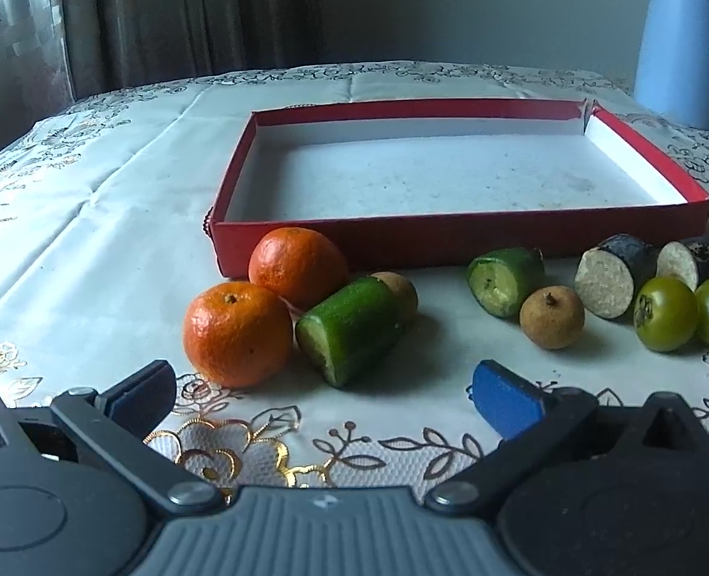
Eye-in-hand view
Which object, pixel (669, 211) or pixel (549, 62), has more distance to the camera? pixel (549, 62)
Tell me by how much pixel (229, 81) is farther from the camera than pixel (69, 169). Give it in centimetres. 23
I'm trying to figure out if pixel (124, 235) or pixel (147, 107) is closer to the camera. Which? pixel (124, 235)
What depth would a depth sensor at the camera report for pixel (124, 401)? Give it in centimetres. 10
